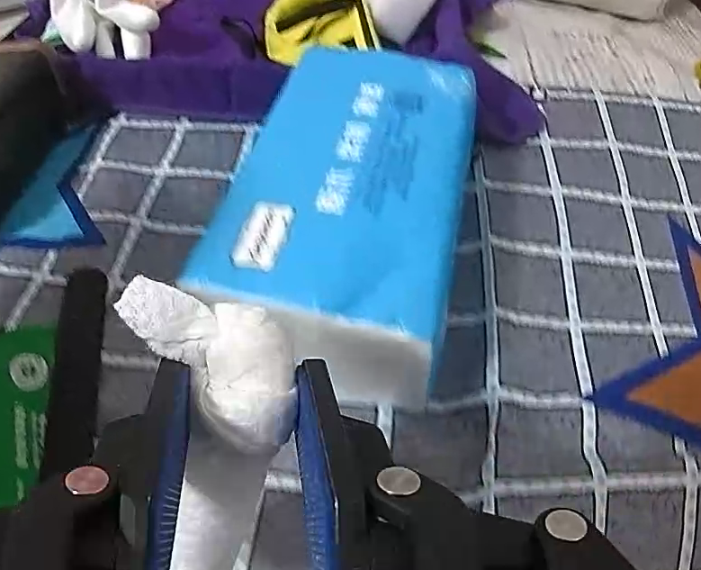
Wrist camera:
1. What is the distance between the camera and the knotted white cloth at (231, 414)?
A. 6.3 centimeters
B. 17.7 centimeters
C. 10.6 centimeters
C
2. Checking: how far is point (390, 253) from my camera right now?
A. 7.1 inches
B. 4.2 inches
A
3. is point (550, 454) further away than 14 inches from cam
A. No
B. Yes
A
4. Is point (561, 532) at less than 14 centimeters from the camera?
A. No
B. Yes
B
